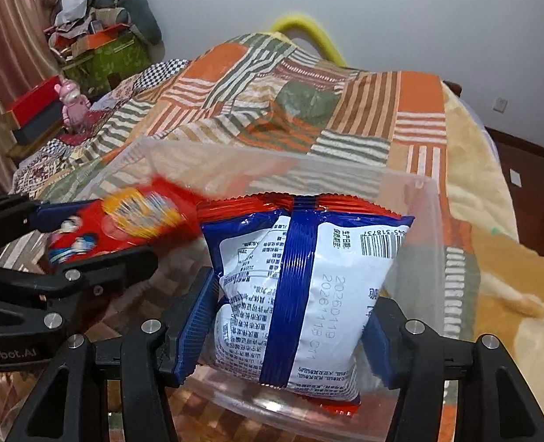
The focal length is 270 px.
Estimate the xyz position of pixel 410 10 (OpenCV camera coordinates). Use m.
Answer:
(0.695, -1.050, 0.920)

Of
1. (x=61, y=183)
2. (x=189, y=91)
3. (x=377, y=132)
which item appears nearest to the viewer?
(x=61, y=183)

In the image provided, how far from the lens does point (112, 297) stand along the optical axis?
10.6cm

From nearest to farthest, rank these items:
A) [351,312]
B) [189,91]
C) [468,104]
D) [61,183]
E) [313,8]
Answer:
[351,312] < [61,183] < [189,91] < [313,8] < [468,104]

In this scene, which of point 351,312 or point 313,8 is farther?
point 313,8

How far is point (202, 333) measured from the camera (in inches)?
3.52

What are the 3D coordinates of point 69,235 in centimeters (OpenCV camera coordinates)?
(-11.6, 1.0, 12.4)

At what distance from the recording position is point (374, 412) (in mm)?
127

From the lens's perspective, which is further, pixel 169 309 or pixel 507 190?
pixel 507 190

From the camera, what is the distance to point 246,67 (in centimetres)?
59.4

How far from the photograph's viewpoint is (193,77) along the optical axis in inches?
23.28

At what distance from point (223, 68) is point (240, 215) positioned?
63.4 centimetres

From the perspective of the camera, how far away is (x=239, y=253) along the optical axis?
10.0 cm

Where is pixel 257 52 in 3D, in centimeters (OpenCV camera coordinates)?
(-4.1, -45.3, 63.0)

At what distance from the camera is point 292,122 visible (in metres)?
0.472

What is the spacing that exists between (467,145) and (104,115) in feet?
3.572

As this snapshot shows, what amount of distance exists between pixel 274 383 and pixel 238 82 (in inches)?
22.60

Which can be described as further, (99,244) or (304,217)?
(99,244)

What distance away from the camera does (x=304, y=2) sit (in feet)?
3.477

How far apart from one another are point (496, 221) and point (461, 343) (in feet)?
1.171

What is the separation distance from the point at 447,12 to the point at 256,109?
1.307 meters

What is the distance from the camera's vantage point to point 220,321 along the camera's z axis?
0.094m

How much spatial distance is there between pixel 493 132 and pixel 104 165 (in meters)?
1.922
